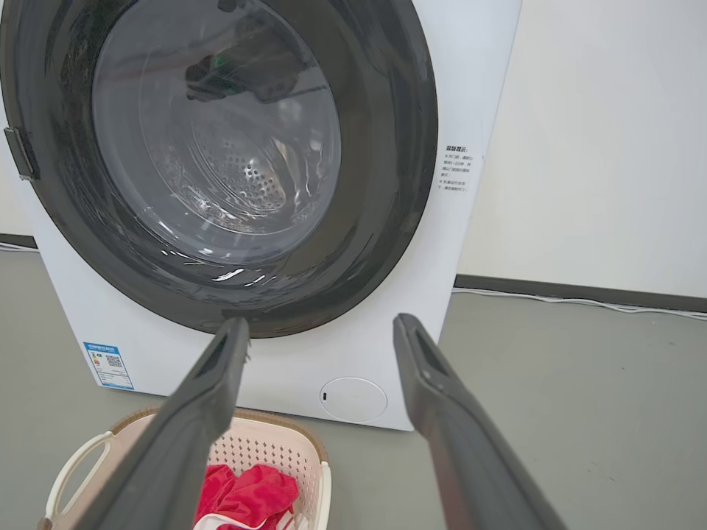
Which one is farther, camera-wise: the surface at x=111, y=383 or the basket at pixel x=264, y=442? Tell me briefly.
That's the surface at x=111, y=383.
